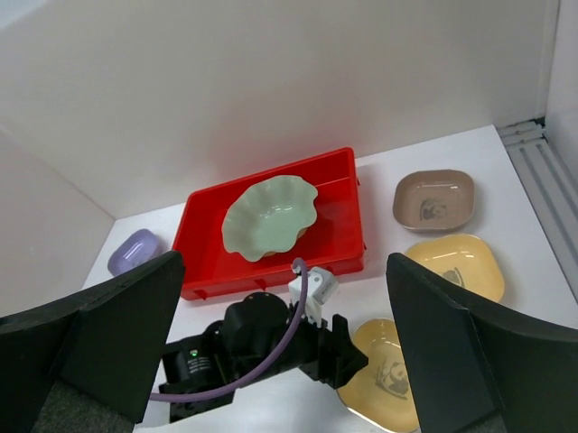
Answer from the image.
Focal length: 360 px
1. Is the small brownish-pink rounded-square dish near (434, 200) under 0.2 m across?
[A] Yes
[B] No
A
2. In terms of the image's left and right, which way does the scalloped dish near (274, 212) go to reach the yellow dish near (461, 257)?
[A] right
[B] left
A
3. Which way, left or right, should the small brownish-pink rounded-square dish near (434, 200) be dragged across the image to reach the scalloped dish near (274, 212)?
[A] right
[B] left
B
